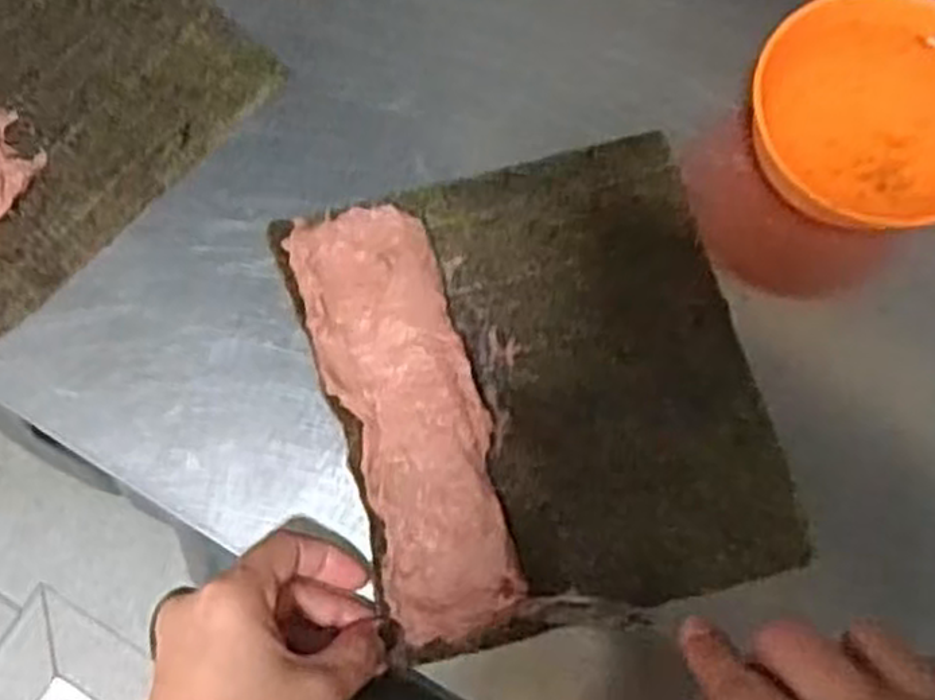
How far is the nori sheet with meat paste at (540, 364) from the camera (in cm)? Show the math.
Endpoints: (483, 173), (617, 624)
True size ~ 20.2 cm
Size in pixels = sqrt((617 - 483)**2 + (624 - 173)**2) = 470 px
Focal length ~ 1020 px
Distance from the camera = focal length * true size / size in pixels = 1020 * 20.2 / 470 = 43.8 cm
